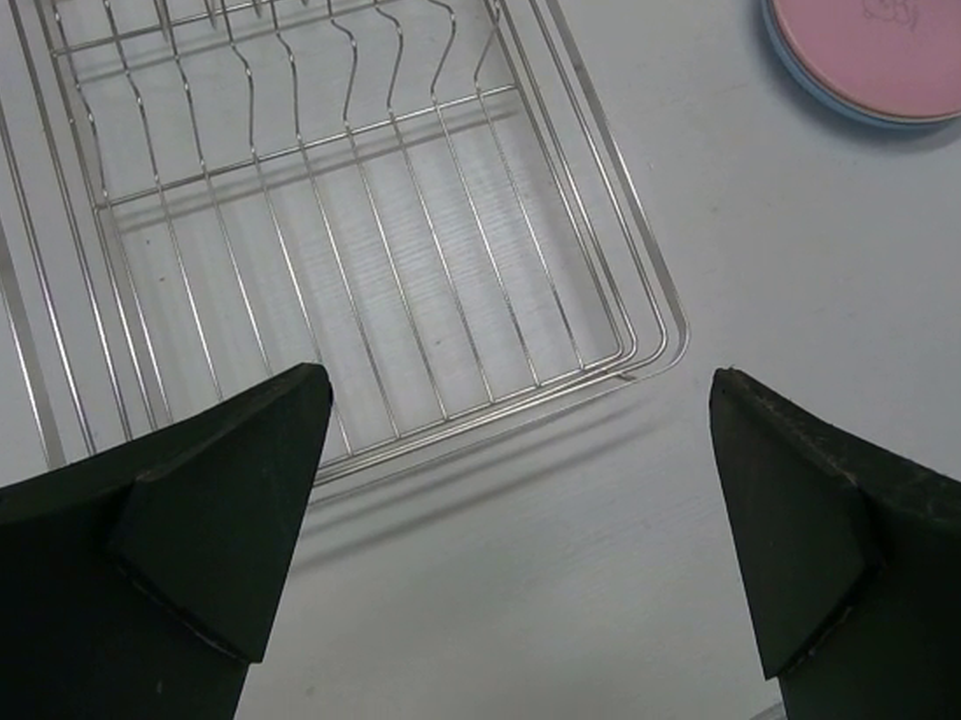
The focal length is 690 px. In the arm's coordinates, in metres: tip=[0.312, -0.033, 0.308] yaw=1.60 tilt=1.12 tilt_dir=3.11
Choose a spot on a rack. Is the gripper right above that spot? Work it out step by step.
Rack: at (329, 142)
Spot straight below the gripper: (480, 438)
Error right in the image ≈ -0.100 m
Error up in the image ≈ 0.183 m
Image right, in the arm's axes = (cos(yaw), sin(yaw)) = (cos(1.60), sin(1.60)) = (-0.029, 1.000)
Image up, in the arm's axes = (-sin(yaw), cos(yaw)) = (-1.000, -0.029)
Move = error right × image right + error up × image up = -0.100 × (-0.029, 1.000) + 0.183 × (-1.000, -0.029) = (-0.180, -0.105) m
New position = tip + move = (0.312, -0.033) + (-0.180, -0.105) = (0.132, -0.138) m
Distance to move = √((-0.180)² + (-0.105)²) = 0.208 m
Lined up (within 0.02 m)? 0.208 ≥ 0.02, so no
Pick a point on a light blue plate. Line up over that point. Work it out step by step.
Light blue plate: at (816, 90)
Spot straight below the gripper: (480, 438)
Error right in the image ≈ 0.234 m
Error up in the image ≈ 0.243 m
Image right, in the arm's axes = (cos(yaw), sin(yaw)) = (cos(1.60), sin(1.60)) = (-0.029, 1.000)
Image up, in the arm's axes = (-sin(yaw), cos(yaw)) = (-1.000, -0.029)
Move = error right × image right + error up × image up = 0.234 × (-0.029, 1.000) + 0.243 × (-1.000, -0.029) = (-0.250, 0.227) m
New position = tip + move = (0.312, -0.033) + (-0.250, 0.227) = (0.062, 0.194) m
Distance to move = √((-0.250)² + 0.227²) = 0.338 m
Already lined up (within 0.02 m)? 0.338 ≥ 0.02, so no
